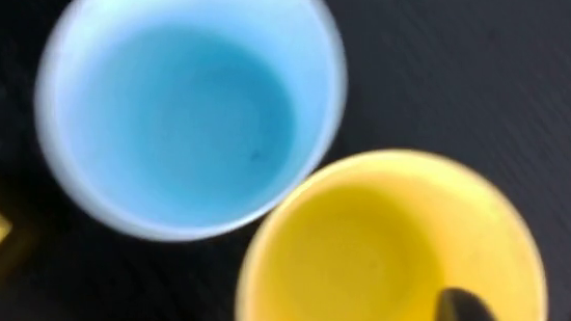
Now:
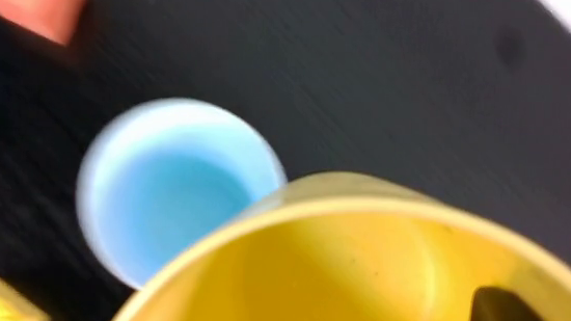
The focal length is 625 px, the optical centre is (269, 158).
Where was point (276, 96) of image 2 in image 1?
out of view
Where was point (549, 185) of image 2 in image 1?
out of view
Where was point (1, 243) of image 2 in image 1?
out of view
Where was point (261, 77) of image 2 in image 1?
out of view
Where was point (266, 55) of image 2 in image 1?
out of view
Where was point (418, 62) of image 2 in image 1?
out of view
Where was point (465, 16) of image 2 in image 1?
out of view
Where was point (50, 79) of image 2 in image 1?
out of view
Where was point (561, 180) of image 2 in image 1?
out of view
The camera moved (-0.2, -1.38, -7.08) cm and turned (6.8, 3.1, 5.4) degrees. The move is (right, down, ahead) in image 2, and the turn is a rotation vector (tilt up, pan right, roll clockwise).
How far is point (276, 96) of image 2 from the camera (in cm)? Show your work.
Match in image 1: out of view, so can't triangulate
Depth ~ 35.7 cm
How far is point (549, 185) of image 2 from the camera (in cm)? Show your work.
Match in image 1: out of view, so can't triangulate
Depth ~ 36.7 cm
